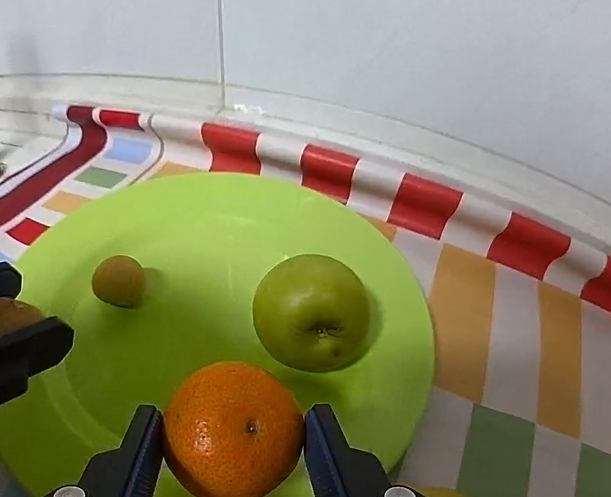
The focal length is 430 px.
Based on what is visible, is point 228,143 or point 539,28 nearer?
point 539,28

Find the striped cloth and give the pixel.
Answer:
(609, 352)

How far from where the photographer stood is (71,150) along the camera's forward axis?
32.9 cm

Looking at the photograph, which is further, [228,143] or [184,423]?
[228,143]

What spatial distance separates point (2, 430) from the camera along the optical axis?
130 millimetres

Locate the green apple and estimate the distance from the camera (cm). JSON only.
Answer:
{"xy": [311, 312], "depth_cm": 16.3}

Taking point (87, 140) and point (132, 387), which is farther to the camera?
point (87, 140)

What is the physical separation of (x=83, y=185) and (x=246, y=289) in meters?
0.168

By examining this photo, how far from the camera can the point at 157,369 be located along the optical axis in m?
0.179

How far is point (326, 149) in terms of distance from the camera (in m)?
0.268

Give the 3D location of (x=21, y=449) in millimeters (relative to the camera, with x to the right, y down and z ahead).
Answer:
(-110, 78, 127)

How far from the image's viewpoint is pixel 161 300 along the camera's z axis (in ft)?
0.684

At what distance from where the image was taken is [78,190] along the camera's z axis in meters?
0.285

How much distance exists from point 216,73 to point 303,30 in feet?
0.243

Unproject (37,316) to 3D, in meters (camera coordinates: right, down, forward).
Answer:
(-0.090, 0.021, 0.122)

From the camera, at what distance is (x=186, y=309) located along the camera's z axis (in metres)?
0.205

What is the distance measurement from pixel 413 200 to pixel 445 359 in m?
0.103

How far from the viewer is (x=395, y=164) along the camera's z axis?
26.1 centimetres

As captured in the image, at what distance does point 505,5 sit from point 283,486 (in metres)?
0.258
